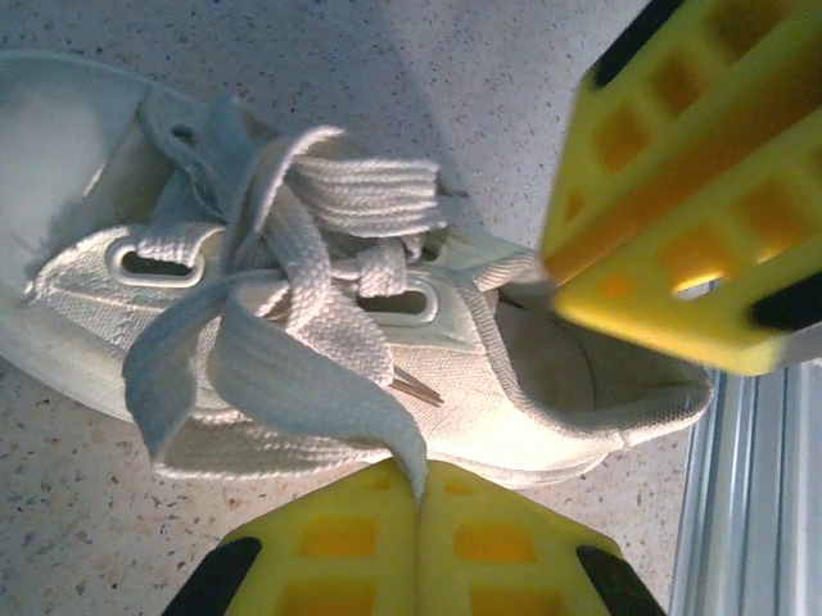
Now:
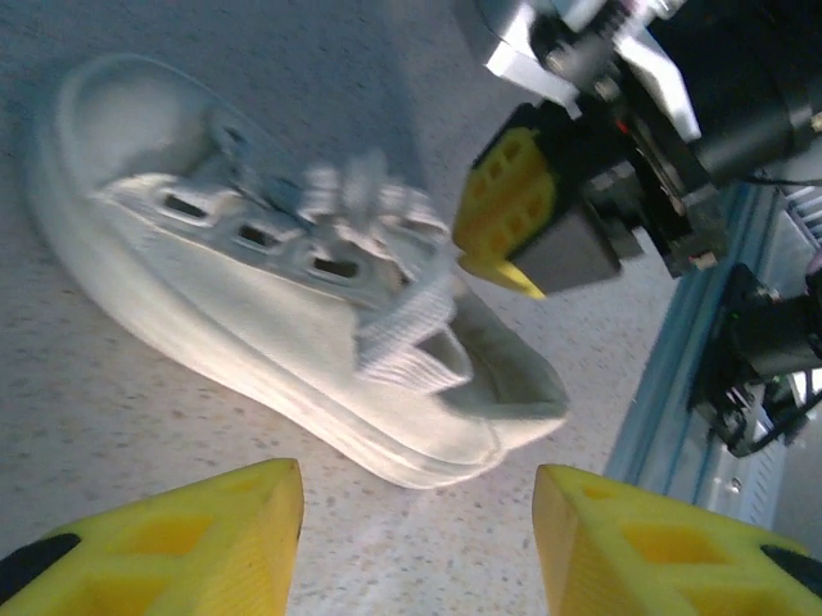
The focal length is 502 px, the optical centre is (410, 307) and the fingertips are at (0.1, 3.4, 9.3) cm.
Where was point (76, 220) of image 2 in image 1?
[21, 327]
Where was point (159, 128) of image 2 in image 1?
[81, 161]
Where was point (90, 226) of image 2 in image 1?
[42, 331]
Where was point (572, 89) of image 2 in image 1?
out of view
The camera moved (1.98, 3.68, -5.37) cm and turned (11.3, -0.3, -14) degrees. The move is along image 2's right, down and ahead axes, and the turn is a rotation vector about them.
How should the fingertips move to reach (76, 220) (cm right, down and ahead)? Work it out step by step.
In image 1: (21, 327)
Lens distortion: small
With the camera's turn undone = (21, 327) rotated by (-11.3, 0.3, 14) degrees = (17, 331)
Parallax in y = 331 - 220 = 111 px
Pixels from centre = 331 - 307 = 24 px
Depth = (focal length × move down - pixels from centre × move ahead) / parallax = (502 × 3.68 - 24 × (-5.37)) / 111 = (1847.36 - (-128.88)) / 111 = 1976.24 / 111 = 17.8 cm
Right of the camera ≈ -12.0 cm
Down from the camera ≈ -3.1 cm
Offset = (right, down, depth) - fingertips = (-12.0, -3.1, 17.8) - (0.1, 3.4, 9.3) = (-12.1, -6.5, 8.5) cm
Between the fingers? no
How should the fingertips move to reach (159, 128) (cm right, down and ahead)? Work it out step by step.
In image 1: (81, 161)
Lens distortion: small
With the camera's turn undone = (81, 161) rotated by (-11.3, 0.3, 14) degrees = (132, 193)
Parallax in y = 193 - 128 = 65 px
Pixels from centre = 193 - 307 = -114 px
Depth = (focal length × move down - pixels from centre × move ahead) / parallax = (502 × 3.68 - (-114) × (-5.37)) / 65 = (1847.36 - 612.18) / 65 = 1235.18 / 65 = 19.0 cm
Right of the camera ≈ -9.6 cm
Down from the camera ≈ -6.9 cm
Offset = (right, down, depth) - fingertips = (-9.6, -6.9, 19.0) - (0.1, 3.4, 9.3) = (-9.7, -10.3, 9.7) cm
Between the fingers? no
